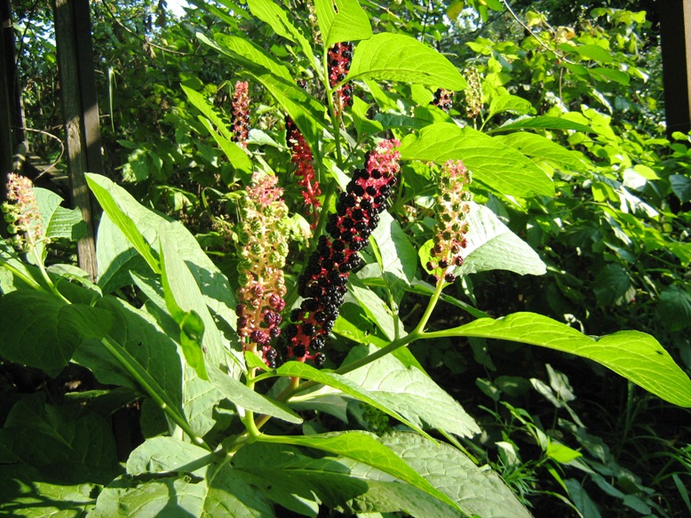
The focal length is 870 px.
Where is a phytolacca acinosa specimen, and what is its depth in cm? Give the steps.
Location: (340, 253)
Edge pixels: (294, 358), (392, 139)
Apparent size = √((392 - 294)² + (358 - 139)²) = 240 px
Actual size ≈ 15.4 cm
Distance = focal length × actual size / apparent size = 870 × 15.4 / 240 = 55.8 cm
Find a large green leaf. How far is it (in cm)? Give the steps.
Location: (363, 455)
Edge pixels: (260, 435), (459, 508)
Apparent size = √((459 - 260)² + (508 - 435)²) = 212 px
Actual size ≈ 12.1 cm
Distance = focal length × actual size / apparent size = 870 × 12.1 / 212 = 49.7 cm
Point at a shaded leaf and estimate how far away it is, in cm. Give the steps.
Location: (479, 158)
Edge pixels: (409, 135), (553, 187)
Apparent size = √((553 - 409)² + (187 - 135)²) = 153 px
Actual size ≈ 10.1 cm
Distance = focal length × actual size / apparent size = 870 × 10.1 / 153 = 57.4 cm
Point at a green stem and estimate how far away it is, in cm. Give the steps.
Location: (153, 393)
Edge pixels: (102, 338), (210, 450)
Apparent size = √((210 - 102)² + (450 - 338)²) = 156 px
Actual size ≈ 9.9 cm
Distance = focal length × actual size / apparent size = 870 × 9.9 / 156 = 55.2 cm
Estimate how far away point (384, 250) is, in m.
0.598
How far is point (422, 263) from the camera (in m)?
0.587
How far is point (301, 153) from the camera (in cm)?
70.4
